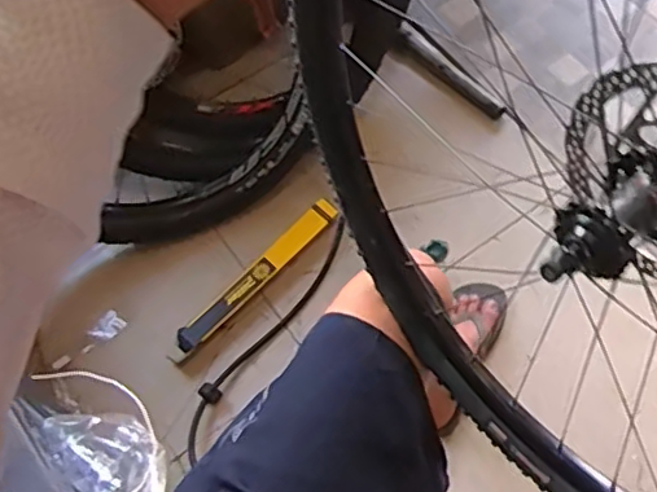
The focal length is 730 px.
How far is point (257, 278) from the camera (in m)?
1.261
